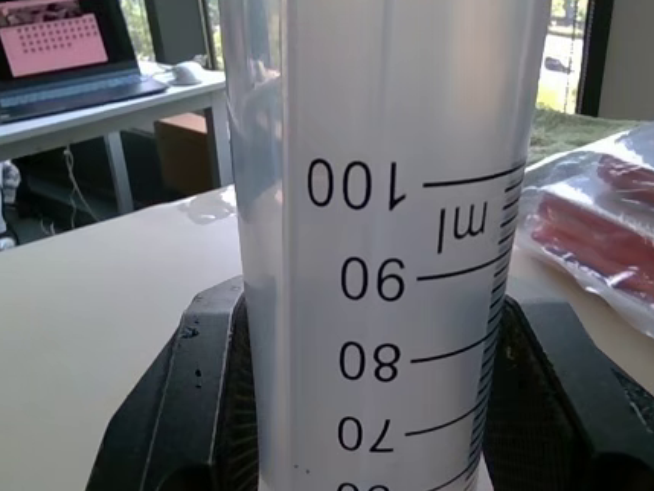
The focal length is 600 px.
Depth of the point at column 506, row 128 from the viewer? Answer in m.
0.067

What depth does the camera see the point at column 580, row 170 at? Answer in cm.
38.9

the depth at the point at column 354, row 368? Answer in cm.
7.1

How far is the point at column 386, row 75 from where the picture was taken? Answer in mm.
61

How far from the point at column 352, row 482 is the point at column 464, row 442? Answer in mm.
16

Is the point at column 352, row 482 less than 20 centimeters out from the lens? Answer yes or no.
Yes.

